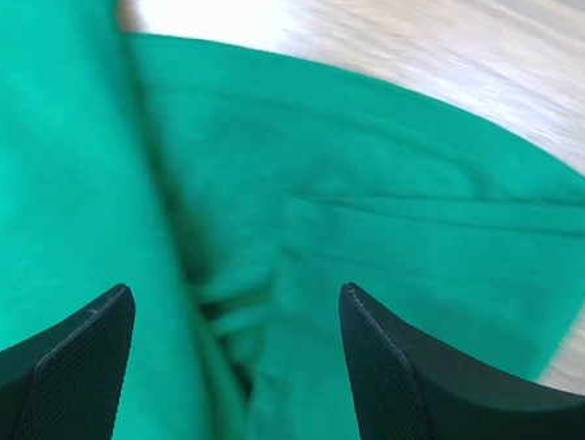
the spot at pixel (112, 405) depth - 12 centimetres
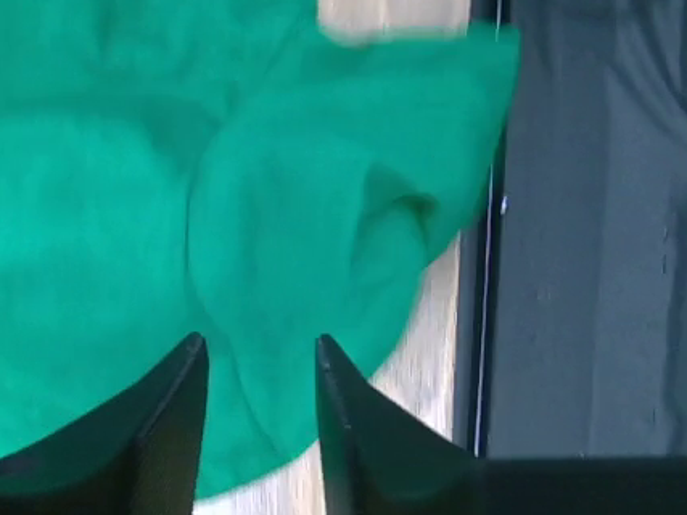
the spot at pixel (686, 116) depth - 24 centimetres
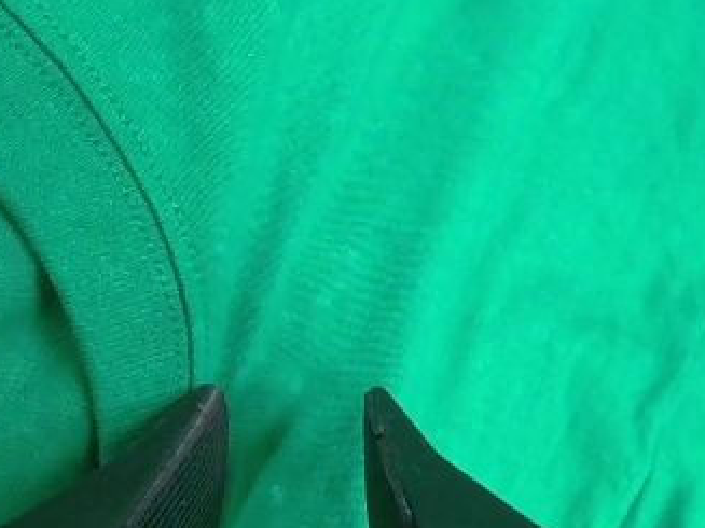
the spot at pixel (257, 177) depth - 16 centimetres
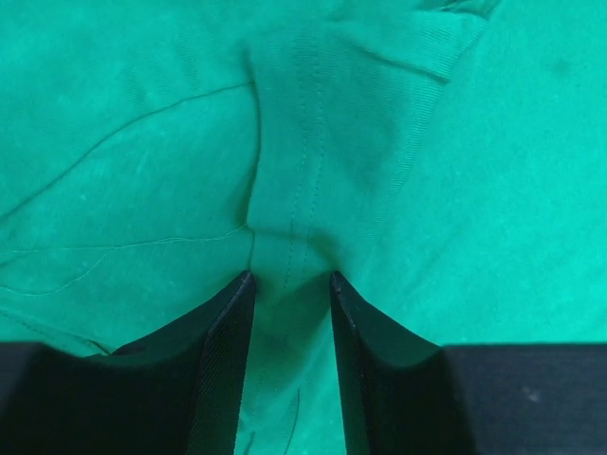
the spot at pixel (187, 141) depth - 13 centimetres
